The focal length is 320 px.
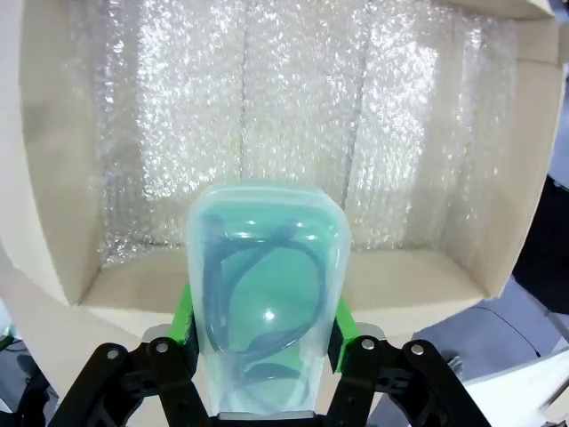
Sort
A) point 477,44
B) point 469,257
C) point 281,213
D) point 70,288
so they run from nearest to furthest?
point 281,213 → point 70,288 → point 477,44 → point 469,257

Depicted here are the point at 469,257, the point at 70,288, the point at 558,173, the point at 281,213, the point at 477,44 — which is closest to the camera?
the point at 281,213

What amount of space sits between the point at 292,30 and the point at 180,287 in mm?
222

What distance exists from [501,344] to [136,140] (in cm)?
276.4

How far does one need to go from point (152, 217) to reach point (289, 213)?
21.1cm

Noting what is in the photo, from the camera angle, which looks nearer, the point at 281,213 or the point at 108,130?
the point at 281,213

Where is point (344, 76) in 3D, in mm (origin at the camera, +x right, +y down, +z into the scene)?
(48, -117, 240)

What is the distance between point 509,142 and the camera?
0.733 feet

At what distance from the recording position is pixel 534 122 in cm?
19.4

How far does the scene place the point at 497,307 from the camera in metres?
1.769

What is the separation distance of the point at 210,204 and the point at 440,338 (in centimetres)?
215.4

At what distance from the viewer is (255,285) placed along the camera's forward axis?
112mm

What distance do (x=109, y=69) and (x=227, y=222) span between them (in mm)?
204

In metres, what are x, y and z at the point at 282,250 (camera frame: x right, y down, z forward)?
(-0.001, 0.010, 0.110)

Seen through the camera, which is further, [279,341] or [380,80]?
[380,80]

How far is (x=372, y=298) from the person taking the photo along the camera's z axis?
251 millimetres

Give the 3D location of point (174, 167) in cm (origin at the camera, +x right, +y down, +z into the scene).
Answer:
(-9.4, -4.5, 26.1)

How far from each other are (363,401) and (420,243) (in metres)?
0.273

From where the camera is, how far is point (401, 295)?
255mm

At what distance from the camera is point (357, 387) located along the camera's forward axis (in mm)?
81

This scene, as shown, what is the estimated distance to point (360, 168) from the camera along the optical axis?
278mm

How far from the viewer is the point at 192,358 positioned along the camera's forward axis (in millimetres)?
108

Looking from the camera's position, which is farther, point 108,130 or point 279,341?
point 108,130
